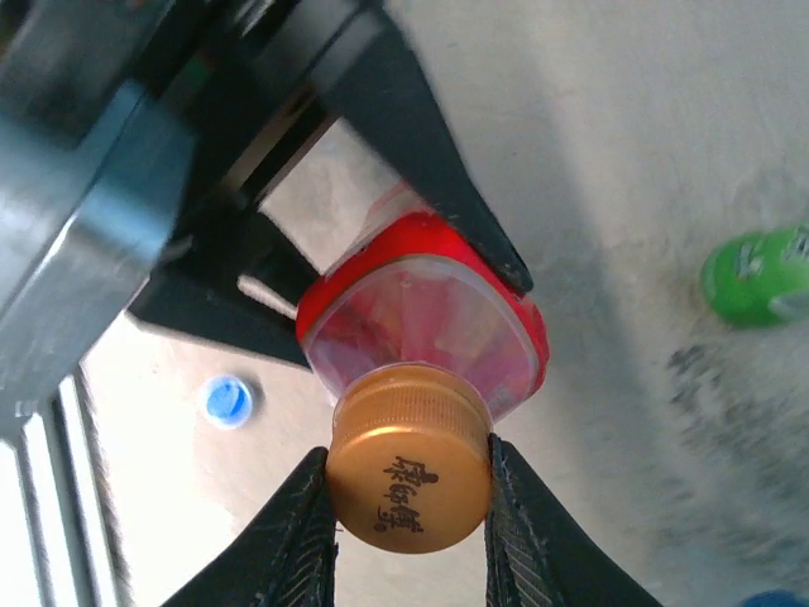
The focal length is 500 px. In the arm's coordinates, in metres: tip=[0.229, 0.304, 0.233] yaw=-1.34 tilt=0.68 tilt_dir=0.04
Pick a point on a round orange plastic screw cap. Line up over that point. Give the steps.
Round orange plastic screw cap: at (412, 474)
Going straight down, the gripper lands at: (412, 469)
Offset right in the image ≈ -0.002 m
Offset up in the image ≈ 0.001 m
Image right, in the arm's axes = (cos(yaw), sin(yaw)) = (cos(-1.34), sin(-1.34)) = (0.229, -0.973)
Image up, in the arm's axes = (-sin(yaw), cos(yaw)) = (0.973, 0.229)
Move = offset right × image right + offset up × image up = -0.002 × (0.229, -0.973) + 0.001 × (0.973, 0.229) = (0.001, 0.002) m
Target = tip + move = (0.229, 0.304) + (0.001, 0.002) = (0.230, 0.306) m
Length of the move = √(0.001² + 0.002²) = 0.002 m
Lined up before the move (within 0.02 m)? 0.002 < 0.02, so yes
